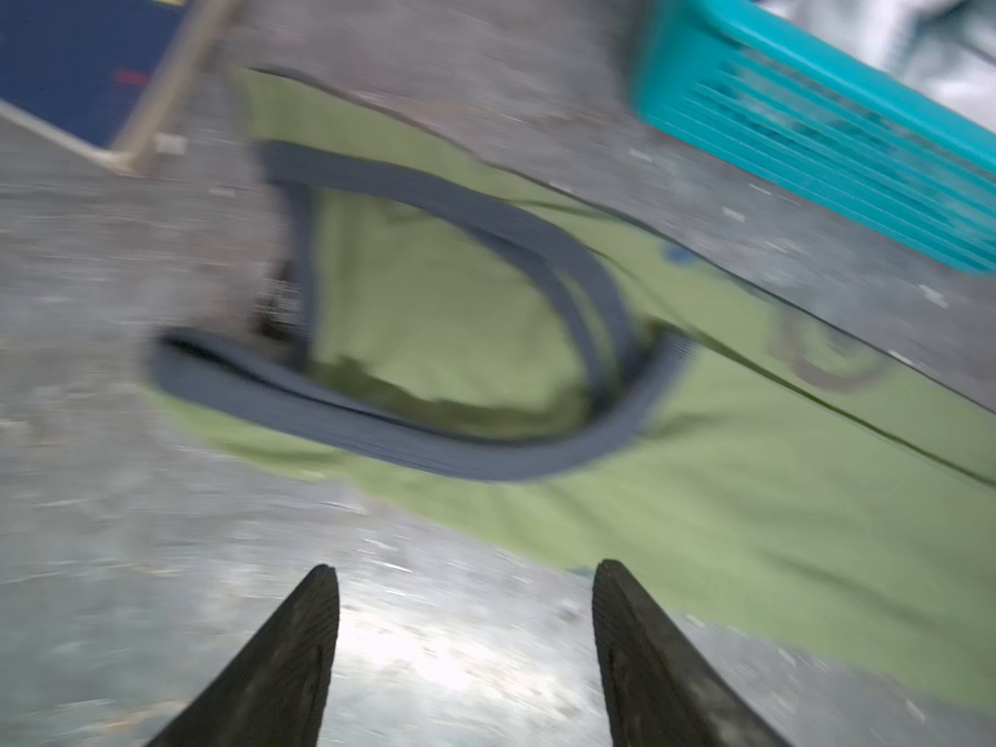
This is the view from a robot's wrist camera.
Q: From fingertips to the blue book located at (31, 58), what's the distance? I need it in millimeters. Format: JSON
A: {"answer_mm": 299}
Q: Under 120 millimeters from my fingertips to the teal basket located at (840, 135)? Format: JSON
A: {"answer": false}
